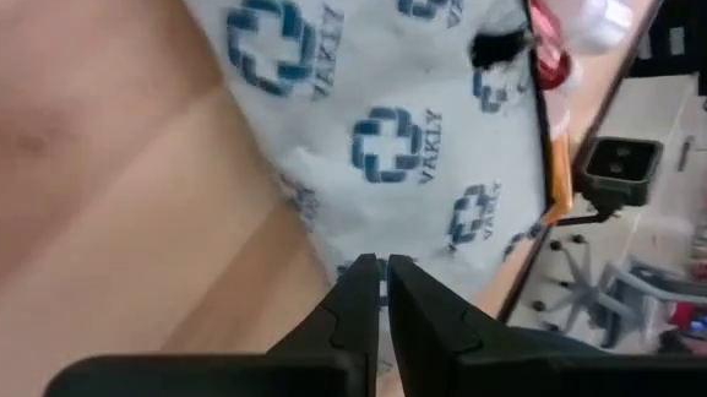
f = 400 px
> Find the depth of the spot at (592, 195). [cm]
I'd say 33.5 cm.
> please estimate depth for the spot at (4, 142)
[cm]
Roughly 9.6 cm from the viewpoint.
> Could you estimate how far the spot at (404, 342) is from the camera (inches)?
I'd say 3.3 in.
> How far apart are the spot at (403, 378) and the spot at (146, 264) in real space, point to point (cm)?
8.8 cm
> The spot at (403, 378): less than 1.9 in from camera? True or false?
false
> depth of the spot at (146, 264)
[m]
It's about 0.124 m away.
